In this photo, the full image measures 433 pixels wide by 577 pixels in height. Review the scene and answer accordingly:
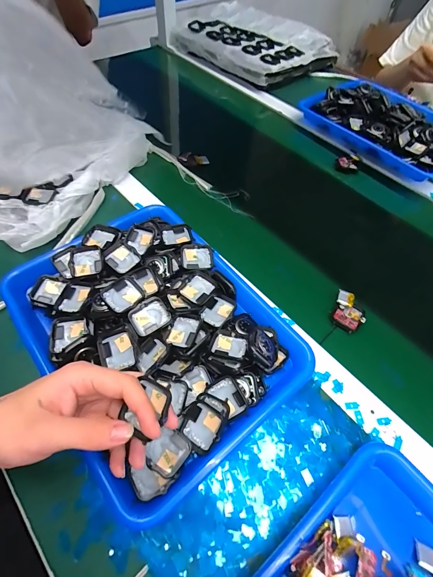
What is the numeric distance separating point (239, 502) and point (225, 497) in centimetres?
1.5

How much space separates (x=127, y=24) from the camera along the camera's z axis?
4.214ft

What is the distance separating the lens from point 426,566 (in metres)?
0.250

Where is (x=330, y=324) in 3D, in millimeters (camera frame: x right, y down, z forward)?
(152, 48, 390)

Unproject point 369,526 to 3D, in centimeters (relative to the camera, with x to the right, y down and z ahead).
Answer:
(14.1, 22.0, 27.0)

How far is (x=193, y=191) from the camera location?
51.1 centimetres

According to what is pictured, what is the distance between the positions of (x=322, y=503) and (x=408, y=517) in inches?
3.54

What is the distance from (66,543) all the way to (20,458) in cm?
13.5

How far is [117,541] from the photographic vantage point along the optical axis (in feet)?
0.848

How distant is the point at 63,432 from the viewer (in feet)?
0.643

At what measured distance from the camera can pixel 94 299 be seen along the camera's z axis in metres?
0.339

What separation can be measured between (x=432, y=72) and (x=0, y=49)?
81.7cm

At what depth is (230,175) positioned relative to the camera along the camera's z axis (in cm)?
83.1

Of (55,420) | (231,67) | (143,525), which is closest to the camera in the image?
(55,420)

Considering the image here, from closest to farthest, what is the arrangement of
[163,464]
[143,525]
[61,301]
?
1. [143,525]
2. [163,464]
3. [61,301]

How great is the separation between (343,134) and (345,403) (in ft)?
1.734

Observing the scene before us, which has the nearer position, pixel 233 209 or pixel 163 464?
pixel 163 464

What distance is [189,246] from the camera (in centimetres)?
38.9

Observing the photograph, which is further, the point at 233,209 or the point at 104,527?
the point at 233,209

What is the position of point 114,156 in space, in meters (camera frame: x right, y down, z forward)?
(-0.165, -0.213, 0.470)

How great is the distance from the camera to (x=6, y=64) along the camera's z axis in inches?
18.28

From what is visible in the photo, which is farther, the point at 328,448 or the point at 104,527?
the point at 328,448

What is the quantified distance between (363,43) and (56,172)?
2.400 meters
